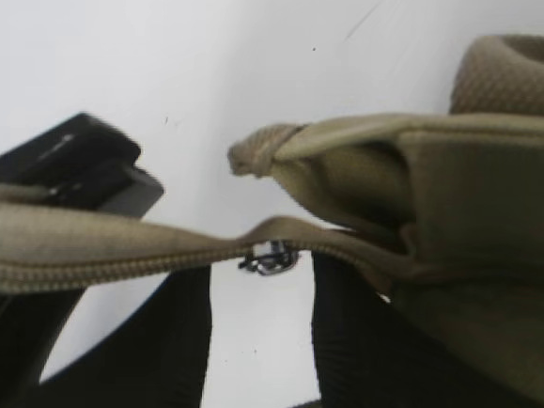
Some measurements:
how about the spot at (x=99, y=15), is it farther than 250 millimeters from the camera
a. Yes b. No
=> a.
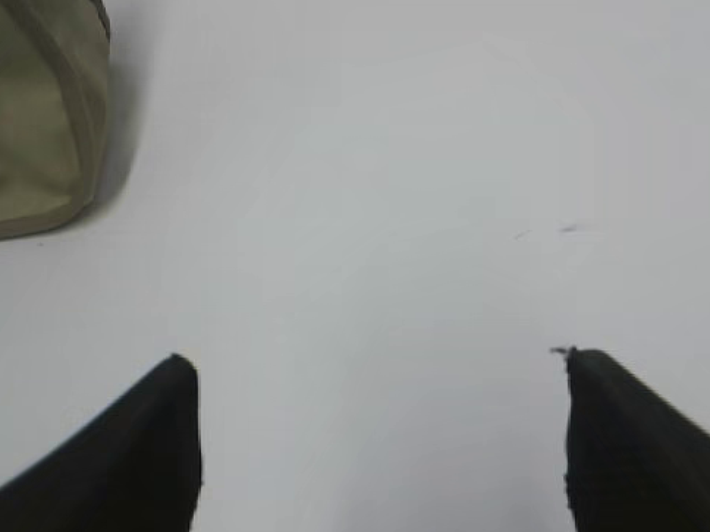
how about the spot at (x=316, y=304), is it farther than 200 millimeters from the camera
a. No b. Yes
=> b.
